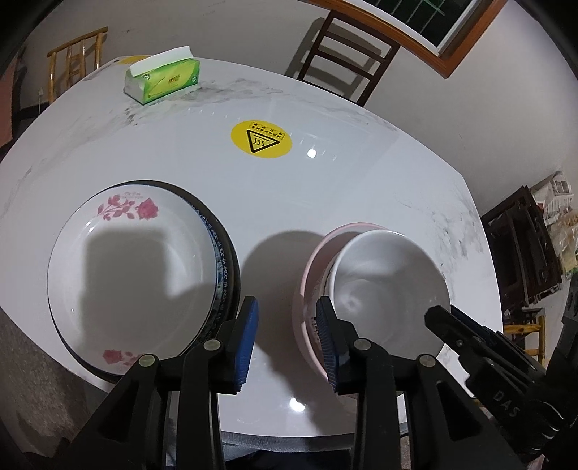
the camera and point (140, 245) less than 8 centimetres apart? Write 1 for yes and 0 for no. 0
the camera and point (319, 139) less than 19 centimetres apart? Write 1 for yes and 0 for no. 0
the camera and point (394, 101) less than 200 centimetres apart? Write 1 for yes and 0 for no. 1
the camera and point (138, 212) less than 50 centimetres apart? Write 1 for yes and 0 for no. 1
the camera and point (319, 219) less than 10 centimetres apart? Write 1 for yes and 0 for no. 0
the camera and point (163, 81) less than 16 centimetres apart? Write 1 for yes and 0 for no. 0
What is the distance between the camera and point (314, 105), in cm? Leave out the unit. 43.1
